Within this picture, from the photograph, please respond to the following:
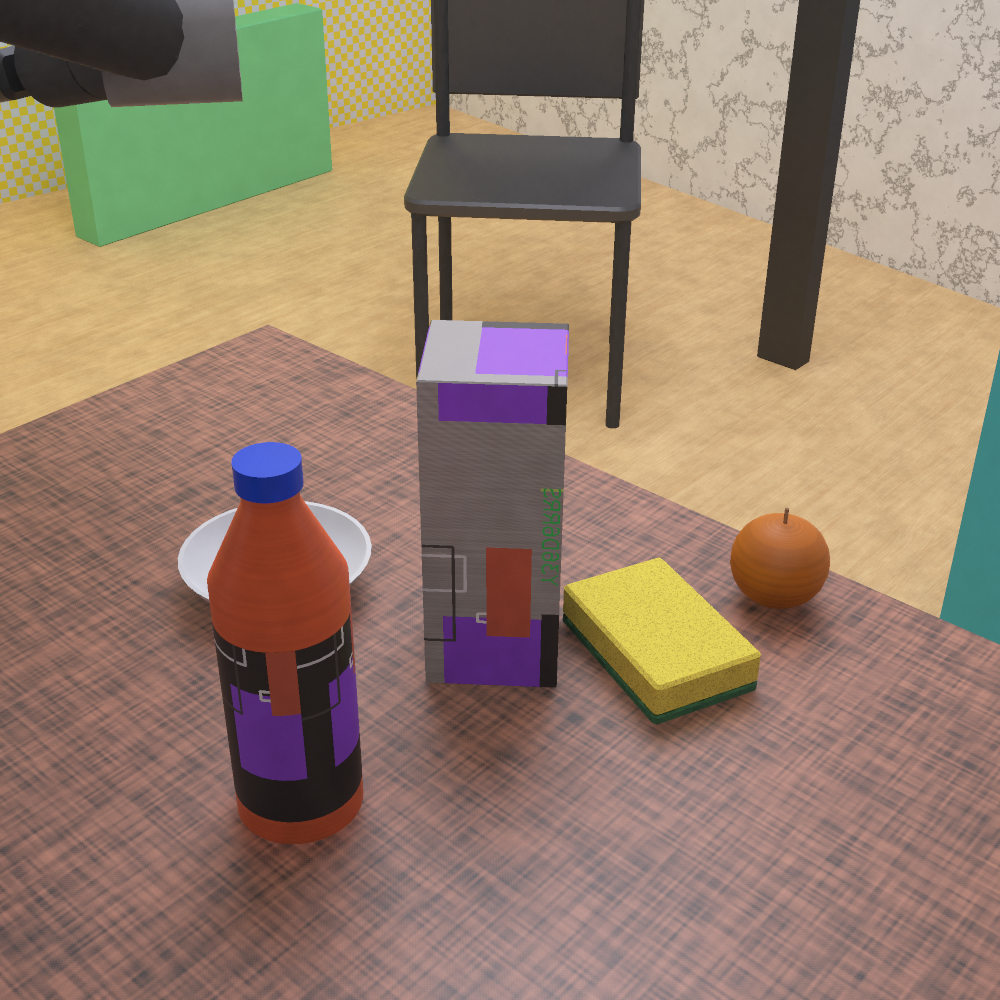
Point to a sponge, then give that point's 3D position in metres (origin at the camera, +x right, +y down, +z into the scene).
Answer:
[660, 640], at (0.090, 0.079, 0.759)

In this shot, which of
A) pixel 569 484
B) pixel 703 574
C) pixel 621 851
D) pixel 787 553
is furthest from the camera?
pixel 569 484

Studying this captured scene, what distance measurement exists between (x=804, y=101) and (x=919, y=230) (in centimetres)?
79.3

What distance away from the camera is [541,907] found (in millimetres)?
633

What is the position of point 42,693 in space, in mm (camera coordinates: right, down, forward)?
(-256, 108, 760)

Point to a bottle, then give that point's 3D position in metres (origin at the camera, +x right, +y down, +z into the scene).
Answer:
(285, 656), at (-0.095, 0.070, 0.603)

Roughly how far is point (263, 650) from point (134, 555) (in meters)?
0.305

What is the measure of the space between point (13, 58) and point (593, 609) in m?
0.553

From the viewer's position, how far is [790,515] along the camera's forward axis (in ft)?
2.692

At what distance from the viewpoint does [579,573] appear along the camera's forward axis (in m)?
0.860

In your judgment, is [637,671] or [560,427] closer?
[560,427]

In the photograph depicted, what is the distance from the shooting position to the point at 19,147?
12.262 ft

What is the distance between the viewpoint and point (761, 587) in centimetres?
80.5

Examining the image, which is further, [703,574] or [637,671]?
[703,574]

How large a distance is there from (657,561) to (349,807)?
10.07 inches

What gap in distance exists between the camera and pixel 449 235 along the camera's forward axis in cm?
292.7

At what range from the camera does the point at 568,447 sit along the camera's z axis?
264.2 cm

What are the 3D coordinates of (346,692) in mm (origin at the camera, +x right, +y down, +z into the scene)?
(-72, 91, 638)

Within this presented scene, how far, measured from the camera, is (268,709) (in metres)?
0.619
